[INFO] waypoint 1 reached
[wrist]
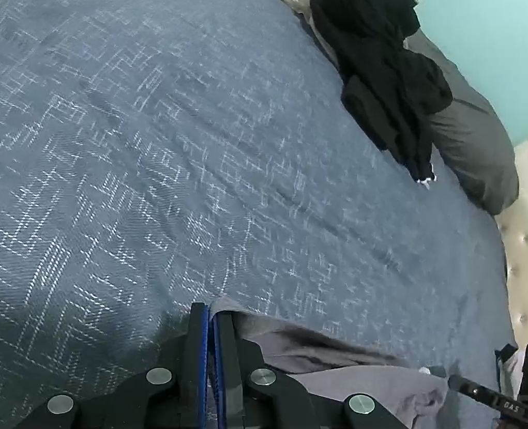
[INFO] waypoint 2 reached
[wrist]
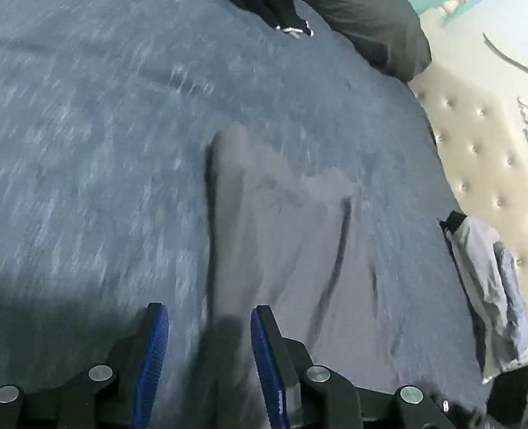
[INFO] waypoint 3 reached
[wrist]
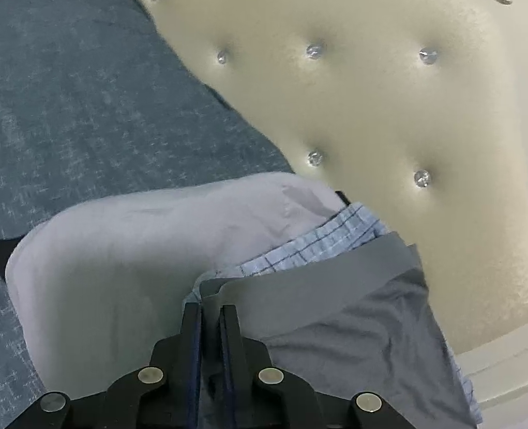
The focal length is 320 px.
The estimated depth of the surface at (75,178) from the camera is 0.244 metres.
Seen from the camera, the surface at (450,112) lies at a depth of 0.294 metres.
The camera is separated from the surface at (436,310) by 0.370 metres.
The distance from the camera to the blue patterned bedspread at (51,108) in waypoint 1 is 0.139 metres.
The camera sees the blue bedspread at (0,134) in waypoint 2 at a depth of 0.098 metres.
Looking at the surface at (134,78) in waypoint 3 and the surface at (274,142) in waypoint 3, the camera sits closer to the surface at (134,78) in waypoint 3.
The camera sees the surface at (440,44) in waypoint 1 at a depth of 0.880 metres.
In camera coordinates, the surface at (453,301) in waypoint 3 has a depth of 0.353 metres.
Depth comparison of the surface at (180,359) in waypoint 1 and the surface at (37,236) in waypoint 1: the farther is the surface at (37,236) in waypoint 1.
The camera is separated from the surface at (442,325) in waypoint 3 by 0.370 metres.
